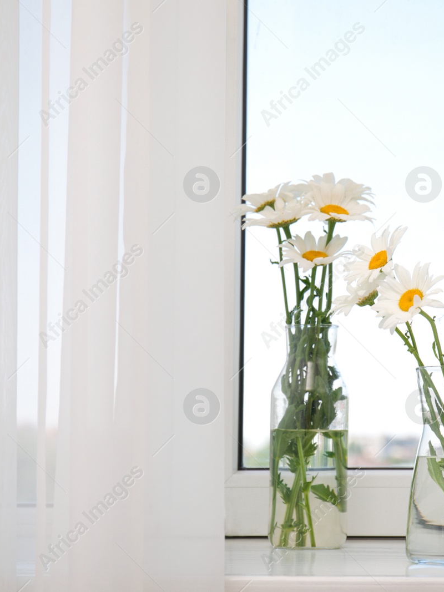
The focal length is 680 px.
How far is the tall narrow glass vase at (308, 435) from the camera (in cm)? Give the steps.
Endpoints: (311, 324), (307, 548)
Physical span: about 30.8 cm
Span in pixels = sqrt((311 - 307)^2 + (548 - 324)^2) = 224 px
Depth = focal length * physical span / span in pixels = 680 * 30.8 / 224 = 93.5 cm
